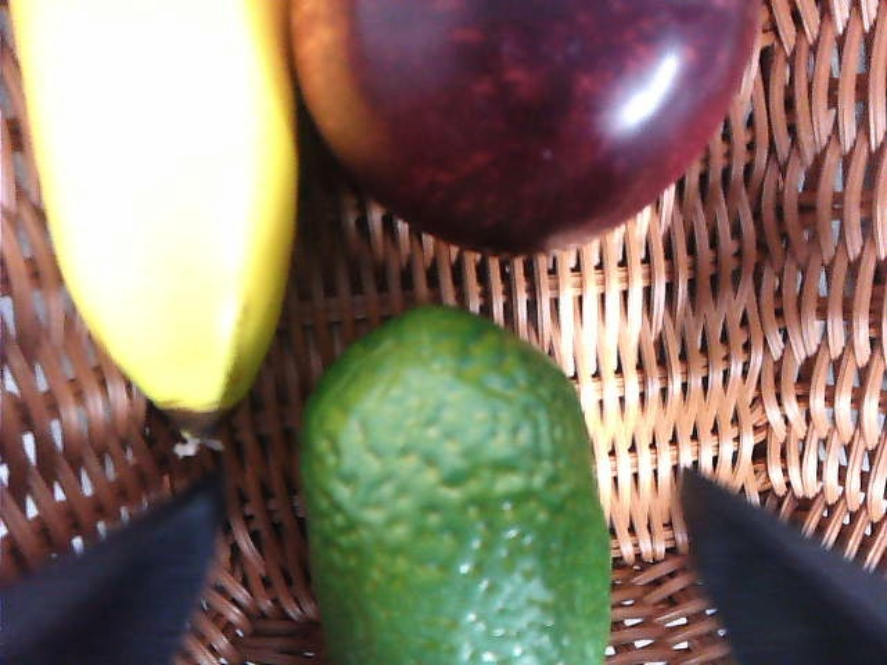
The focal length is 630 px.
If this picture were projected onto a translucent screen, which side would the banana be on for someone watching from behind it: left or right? right
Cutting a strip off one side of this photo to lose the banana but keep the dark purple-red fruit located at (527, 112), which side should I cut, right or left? left
